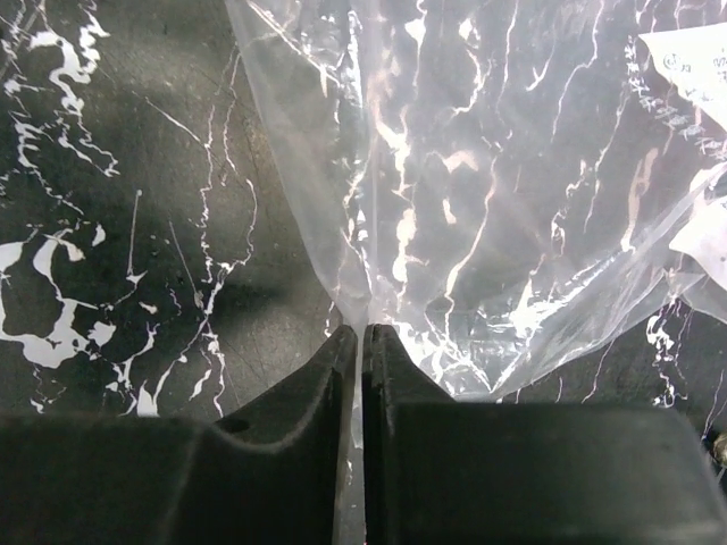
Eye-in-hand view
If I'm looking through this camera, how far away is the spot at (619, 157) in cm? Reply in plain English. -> About 22.7 cm.
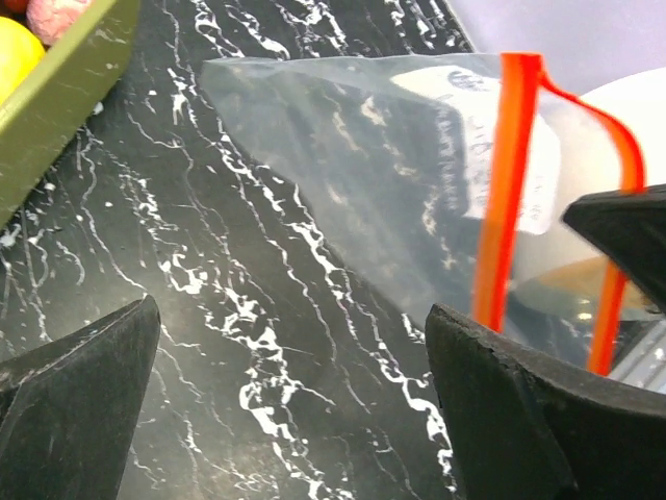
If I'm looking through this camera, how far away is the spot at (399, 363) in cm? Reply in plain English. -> About 46.8 cm.
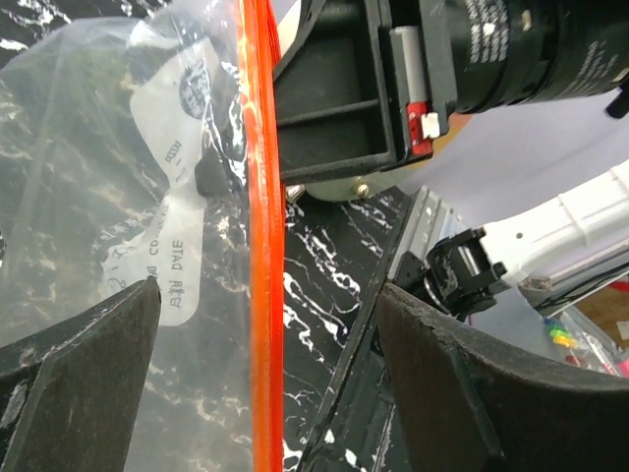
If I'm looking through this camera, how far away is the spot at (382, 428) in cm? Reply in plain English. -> About 46.8 cm.
